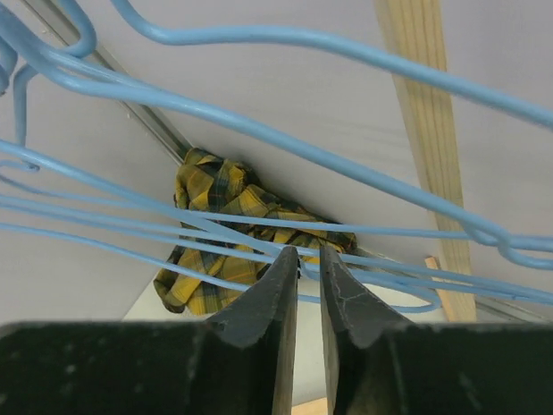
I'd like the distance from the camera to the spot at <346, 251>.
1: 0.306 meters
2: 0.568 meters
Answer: 2
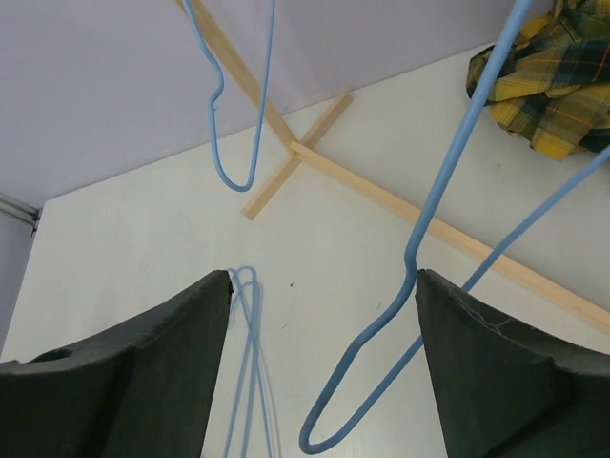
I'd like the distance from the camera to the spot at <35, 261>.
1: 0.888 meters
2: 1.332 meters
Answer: 1
